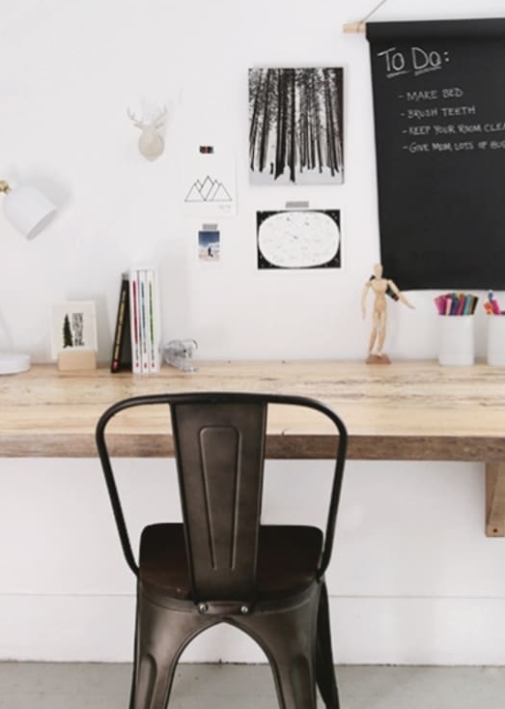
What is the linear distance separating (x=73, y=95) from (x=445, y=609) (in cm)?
167

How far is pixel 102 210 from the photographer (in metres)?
3.08

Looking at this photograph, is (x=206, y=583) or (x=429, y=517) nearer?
(x=206, y=583)

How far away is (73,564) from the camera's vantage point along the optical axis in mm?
3255

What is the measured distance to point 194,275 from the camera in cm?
311

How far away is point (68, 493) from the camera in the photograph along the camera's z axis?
321 centimetres

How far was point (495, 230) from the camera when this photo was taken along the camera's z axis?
3062 mm

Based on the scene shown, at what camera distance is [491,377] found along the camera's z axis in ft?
9.57

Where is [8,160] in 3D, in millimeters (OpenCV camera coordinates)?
(-636, -504, 3065)

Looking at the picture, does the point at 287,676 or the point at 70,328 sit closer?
the point at 287,676

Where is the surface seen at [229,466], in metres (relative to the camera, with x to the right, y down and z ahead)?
(-0.04, 0.21, 2.30)

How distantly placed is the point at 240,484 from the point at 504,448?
22.0 inches

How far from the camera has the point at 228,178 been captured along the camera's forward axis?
3.05 m

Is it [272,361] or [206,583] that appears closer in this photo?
[206,583]

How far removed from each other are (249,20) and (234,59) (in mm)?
104

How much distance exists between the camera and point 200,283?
3109 mm

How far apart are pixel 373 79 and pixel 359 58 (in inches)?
2.5

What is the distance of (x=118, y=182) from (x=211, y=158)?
251mm

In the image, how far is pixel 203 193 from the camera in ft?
10.1

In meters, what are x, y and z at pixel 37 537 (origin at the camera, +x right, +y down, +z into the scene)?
(-0.58, 0.49, 3.24)

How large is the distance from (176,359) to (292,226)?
46cm
